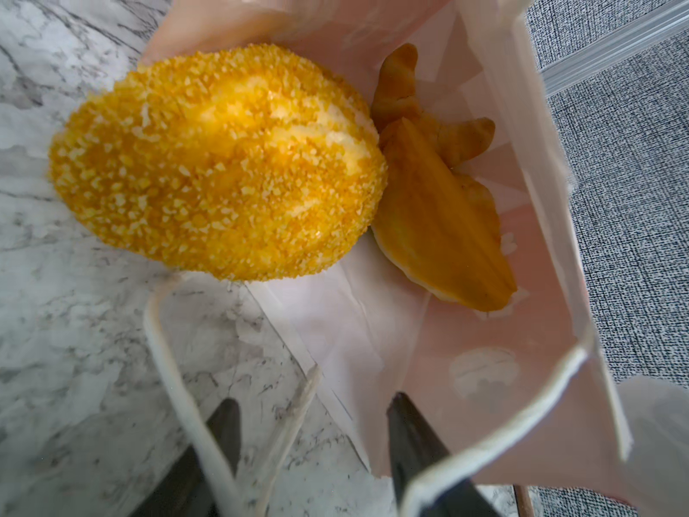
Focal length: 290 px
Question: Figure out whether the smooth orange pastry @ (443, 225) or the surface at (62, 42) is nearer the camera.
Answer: The surface at (62, 42).

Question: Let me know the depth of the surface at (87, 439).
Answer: 7.8 cm.

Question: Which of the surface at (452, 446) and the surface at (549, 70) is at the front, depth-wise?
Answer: The surface at (452, 446).

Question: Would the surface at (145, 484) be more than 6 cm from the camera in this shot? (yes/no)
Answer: Yes.

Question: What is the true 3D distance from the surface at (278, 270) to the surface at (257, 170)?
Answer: 3.6 cm.

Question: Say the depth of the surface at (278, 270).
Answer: 10.6 cm.

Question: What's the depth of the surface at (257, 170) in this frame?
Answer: 8.5 cm.

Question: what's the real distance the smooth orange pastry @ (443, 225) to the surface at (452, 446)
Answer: 10.1 cm.

